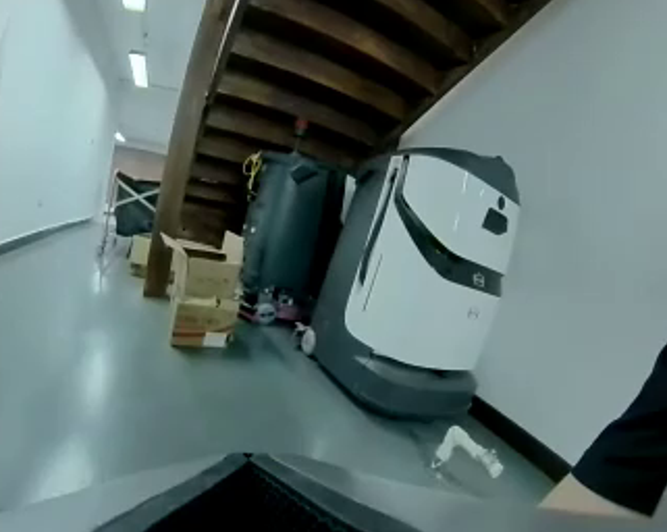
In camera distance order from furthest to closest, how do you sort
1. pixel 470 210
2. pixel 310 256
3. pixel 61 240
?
1. pixel 61 240
2. pixel 310 256
3. pixel 470 210

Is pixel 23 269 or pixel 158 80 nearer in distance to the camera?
pixel 23 269

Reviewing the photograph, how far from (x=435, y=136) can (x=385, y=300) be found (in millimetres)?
1284

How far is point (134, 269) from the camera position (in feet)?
6.657

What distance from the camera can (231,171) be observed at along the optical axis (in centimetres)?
236.1

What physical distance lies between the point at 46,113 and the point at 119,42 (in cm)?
186.8

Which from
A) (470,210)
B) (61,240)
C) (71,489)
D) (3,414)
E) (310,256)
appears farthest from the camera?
(61,240)

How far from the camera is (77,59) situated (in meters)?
2.139

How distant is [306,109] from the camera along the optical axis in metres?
1.914

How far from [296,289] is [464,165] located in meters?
1.202

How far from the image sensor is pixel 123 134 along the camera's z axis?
4.079m

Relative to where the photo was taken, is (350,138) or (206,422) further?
(350,138)

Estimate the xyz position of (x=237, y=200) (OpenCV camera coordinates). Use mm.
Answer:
(-818, -594, 2662)

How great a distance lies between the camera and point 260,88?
68.62 inches

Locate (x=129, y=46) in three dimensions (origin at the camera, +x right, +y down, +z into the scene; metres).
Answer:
(-2.346, -2.913, 3.029)

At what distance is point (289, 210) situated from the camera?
183.9 centimetres

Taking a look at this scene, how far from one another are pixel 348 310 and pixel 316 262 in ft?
2.292

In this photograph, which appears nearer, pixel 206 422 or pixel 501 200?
pixel 206 422

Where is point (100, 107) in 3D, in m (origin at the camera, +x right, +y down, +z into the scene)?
(-3.065, -2.374, 3.380)

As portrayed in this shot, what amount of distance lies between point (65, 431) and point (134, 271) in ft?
5.797

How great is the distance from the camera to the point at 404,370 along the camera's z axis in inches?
45.85

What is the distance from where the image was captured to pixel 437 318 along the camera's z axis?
3.839ft

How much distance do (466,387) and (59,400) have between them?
4.926 feet
